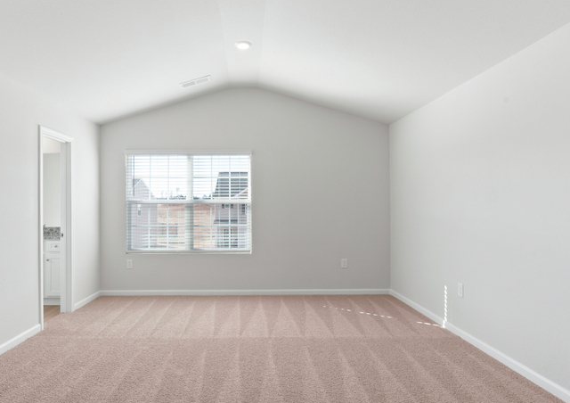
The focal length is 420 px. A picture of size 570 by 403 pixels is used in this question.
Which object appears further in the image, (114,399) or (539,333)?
(539,333)

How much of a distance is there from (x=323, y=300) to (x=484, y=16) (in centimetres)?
354

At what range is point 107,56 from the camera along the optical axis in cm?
349

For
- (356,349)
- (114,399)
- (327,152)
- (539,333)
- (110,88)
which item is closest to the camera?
(114,399)

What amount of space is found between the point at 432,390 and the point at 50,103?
4154 millimetres

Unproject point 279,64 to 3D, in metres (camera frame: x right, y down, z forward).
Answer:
(-0.08, -1.44, 4.52)

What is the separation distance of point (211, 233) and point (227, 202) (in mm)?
456

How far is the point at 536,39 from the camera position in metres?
2.93

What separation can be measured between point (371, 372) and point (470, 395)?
62 centimetres

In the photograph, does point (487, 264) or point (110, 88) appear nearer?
point (487, 264)

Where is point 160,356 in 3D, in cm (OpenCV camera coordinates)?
(-98, 121, 321)

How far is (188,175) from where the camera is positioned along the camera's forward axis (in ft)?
18.2

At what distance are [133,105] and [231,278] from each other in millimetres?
2509

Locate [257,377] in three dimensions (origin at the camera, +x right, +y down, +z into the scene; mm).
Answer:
(-191, 1198, 2848)

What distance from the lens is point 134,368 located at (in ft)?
9.63

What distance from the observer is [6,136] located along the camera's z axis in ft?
10.9

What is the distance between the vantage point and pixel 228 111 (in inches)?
220

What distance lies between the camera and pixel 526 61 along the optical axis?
3.06 m

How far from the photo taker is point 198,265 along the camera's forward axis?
5.49 m

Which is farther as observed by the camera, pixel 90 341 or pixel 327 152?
pixel 327 152

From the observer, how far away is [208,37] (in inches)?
148

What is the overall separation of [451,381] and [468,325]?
104 cm

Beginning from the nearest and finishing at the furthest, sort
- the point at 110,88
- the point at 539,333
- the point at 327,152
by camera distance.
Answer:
the point at 539,333 → the point at 110,88 → the point at 327,152
